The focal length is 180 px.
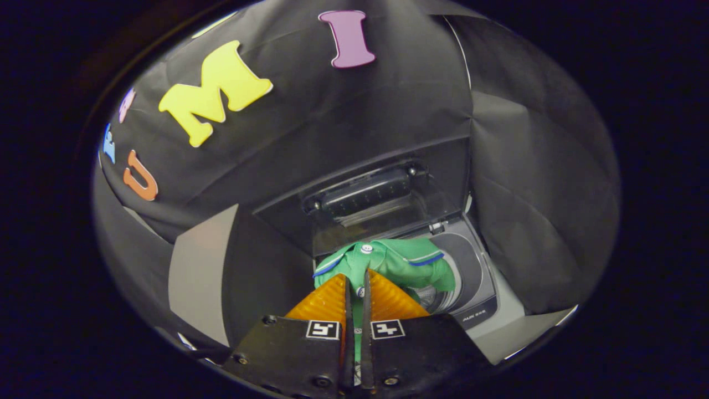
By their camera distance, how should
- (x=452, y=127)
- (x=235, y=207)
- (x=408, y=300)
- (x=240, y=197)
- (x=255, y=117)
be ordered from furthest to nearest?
(x=240, y=197), (x=452, y=127), (x=255, y=117), (x=235, y=207), (x=408, y=300)

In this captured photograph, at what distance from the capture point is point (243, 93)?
331 mm

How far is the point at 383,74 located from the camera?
42.2 centimetres

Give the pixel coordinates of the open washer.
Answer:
[471,277]

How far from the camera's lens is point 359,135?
1.986ft

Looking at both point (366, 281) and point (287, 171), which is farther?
point (287, 171)

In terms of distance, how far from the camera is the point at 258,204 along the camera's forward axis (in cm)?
72.7

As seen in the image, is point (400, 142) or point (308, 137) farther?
point (400, 142)

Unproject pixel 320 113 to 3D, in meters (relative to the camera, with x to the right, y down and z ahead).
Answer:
(-0.125, -0.323, 0.497)

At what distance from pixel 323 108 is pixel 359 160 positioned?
0.950 feet

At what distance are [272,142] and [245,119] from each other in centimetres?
13.8

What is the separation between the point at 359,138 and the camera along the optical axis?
0.616 m

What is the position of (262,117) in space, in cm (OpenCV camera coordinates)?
(-30.5, -30.3, 43.6)

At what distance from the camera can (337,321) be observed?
0.229 feet

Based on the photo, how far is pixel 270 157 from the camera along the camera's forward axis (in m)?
0.567

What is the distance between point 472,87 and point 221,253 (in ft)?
2.696

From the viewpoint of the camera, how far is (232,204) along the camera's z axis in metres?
0.675

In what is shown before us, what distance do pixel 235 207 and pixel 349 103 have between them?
1.565 feet
